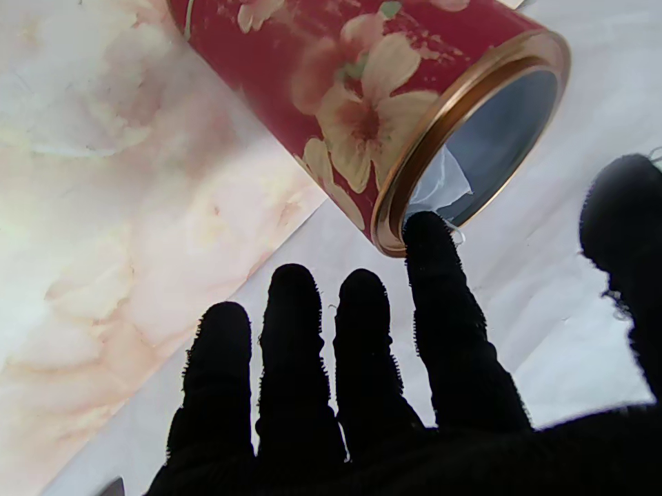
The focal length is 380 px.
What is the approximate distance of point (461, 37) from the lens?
10.4 cm

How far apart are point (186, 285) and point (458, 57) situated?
0.30 metres

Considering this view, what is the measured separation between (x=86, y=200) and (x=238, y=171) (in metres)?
0.10

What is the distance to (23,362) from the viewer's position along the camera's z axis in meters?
0.28

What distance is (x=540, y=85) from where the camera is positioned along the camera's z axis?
0.415 feet

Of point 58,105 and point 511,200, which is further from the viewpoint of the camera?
point 511,200

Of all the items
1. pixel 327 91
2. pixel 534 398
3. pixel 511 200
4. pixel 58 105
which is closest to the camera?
pixel 327 91

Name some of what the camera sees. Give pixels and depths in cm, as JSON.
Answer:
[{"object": "tin", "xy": [362, 103], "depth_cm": 12.0}]

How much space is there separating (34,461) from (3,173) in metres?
0.28

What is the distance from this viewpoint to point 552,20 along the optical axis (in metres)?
0.41

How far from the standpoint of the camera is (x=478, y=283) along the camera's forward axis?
308mm

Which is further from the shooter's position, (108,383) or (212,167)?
(108,383)

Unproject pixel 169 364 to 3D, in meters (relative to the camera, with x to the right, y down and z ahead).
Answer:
(-0.156, 0.114, 0.388)

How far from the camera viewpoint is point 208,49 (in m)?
0.18

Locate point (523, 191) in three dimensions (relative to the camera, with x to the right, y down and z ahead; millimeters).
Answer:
(178, -53, 333)

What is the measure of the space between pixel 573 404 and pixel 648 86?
0.31m

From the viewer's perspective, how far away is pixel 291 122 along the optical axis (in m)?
0.14

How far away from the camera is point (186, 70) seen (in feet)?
0.75
